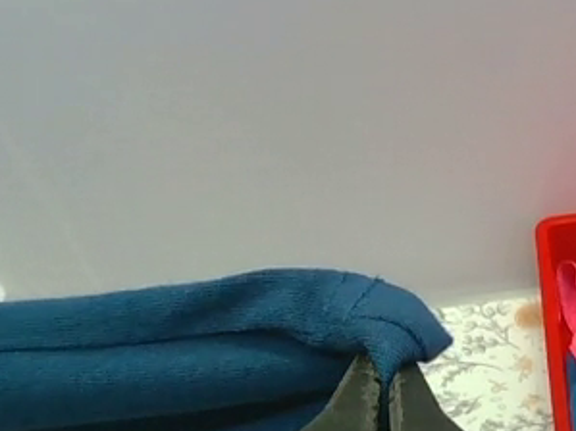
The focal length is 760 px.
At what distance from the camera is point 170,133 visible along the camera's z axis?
2.627 ft

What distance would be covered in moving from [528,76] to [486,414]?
0.324 meters

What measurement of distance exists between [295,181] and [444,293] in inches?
8.46

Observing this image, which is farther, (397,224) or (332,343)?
(397,224)

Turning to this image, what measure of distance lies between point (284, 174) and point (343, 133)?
83mm

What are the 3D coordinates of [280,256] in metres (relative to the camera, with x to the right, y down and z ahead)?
(-0.007, 0.048, 0.877)

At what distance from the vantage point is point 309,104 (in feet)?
2.458

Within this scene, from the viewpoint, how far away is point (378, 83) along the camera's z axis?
2.368 feet

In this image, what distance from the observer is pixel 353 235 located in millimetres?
839

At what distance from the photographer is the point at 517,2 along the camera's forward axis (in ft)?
2.126

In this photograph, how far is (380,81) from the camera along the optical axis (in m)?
0.720

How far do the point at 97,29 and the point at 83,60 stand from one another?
38 mm

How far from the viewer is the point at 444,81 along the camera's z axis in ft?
2.320

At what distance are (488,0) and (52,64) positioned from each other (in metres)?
0.418

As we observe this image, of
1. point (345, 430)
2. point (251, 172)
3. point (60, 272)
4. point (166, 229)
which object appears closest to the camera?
point (345, 430)

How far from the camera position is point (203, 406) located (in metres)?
0.157

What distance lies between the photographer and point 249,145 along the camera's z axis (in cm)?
79.1

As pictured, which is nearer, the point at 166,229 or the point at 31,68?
the point at 31,68

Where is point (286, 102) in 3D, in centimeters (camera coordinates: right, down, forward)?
(0.0, -10.9, 75.3)

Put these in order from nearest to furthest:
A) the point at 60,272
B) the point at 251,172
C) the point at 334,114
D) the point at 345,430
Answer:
the point at 345,430 < the point at 334,114 < the point at 251,172 < the point at 60,272

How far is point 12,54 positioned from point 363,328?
2.361ft

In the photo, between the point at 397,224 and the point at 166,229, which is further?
the point at 166,229

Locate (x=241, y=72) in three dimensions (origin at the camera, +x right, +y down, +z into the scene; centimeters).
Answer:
(-4.1, -13.5, 74.1)
